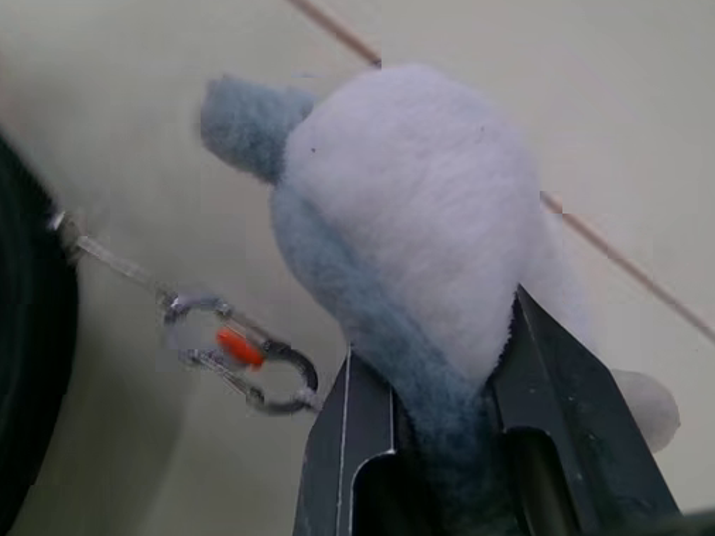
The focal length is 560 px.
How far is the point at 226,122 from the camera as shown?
81 mm

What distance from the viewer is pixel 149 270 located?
4.73 inches

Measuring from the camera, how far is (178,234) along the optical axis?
4.95 inches

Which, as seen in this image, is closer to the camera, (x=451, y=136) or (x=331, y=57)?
(x=451, y=136)

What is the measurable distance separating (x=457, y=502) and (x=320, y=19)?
5.81 inches

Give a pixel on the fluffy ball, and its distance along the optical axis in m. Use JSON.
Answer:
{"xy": [410, 225], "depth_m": 0.070}

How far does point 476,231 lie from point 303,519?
41 millimetres

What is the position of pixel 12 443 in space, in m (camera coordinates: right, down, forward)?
(-0.062, 0.032, 0.101)

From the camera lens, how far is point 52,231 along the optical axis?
0.379 ft

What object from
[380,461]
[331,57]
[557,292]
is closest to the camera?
[380,461]

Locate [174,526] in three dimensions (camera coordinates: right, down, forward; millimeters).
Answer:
(-37, 52, 111)

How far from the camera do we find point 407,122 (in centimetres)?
7.5

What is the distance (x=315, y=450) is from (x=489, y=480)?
0.022 meters

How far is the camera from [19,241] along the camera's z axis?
109 millimetres

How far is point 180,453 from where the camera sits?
11.4 cm

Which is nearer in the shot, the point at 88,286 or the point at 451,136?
the point at 451,136

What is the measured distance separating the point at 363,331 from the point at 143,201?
0.251 feet

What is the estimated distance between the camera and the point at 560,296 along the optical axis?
0.306 ft
